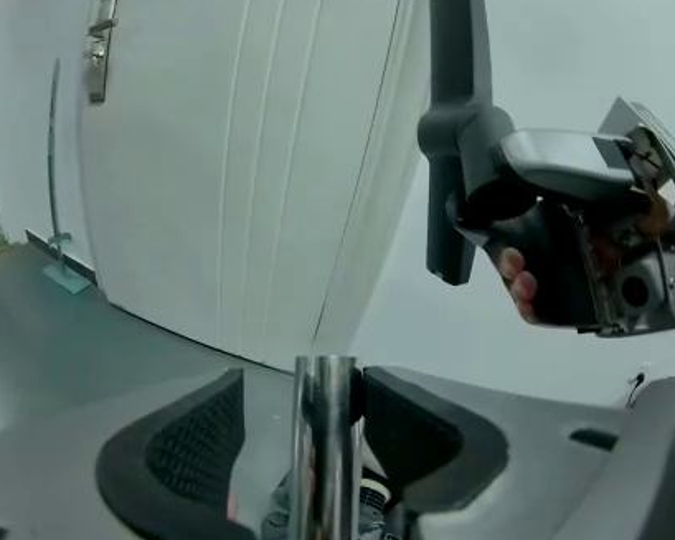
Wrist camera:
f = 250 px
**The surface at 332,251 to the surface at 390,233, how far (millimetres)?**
139 millimetres

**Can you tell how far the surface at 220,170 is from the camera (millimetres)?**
517 millimetres

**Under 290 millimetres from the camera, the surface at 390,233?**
no

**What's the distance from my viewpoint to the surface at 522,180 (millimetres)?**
95 millimetres

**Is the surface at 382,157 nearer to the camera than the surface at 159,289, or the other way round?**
the surface at 382,157

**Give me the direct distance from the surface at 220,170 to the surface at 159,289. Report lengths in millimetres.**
474 millimetres

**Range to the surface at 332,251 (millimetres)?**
584 millimetres

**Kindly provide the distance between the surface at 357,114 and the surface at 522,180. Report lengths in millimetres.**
446 millimetres

